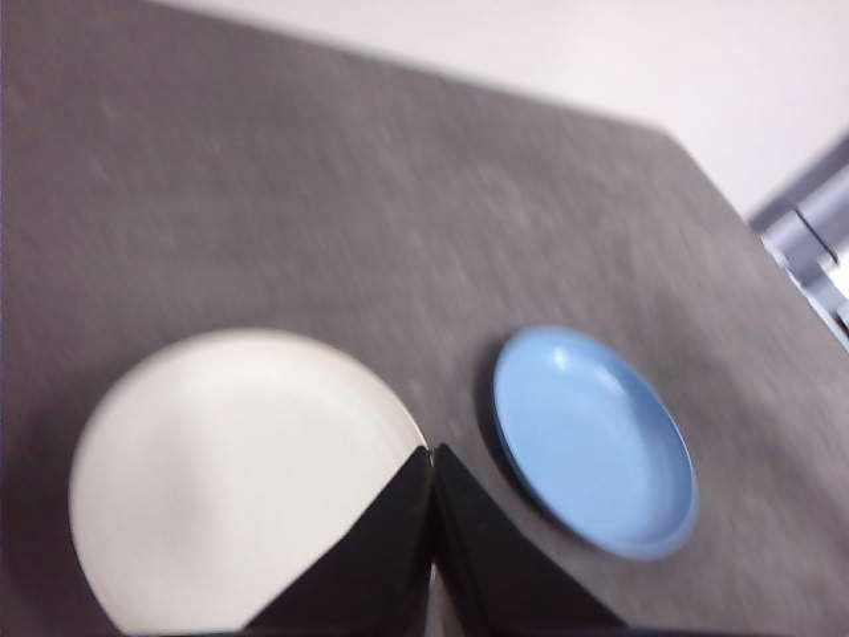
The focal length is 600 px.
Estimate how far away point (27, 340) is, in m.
0.34
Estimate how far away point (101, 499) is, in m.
0.30
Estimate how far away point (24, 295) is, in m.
0.35
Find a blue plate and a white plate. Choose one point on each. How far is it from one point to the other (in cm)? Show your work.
Blue plate: pixel (590, 438), depth ≈ 50.9 cm
White plate: pixel (240, 450), depth ≈ 35.8 cm
Gap in the image plane ≈ 24.8 cm
Depth gap = 50.9 - 35.8 = 15.1 cm
Total distance = sqrt(gap in the image plane^2 + depth gap^2) = sqrt(24.8^2 + 15.1^2) = 29.0 cm
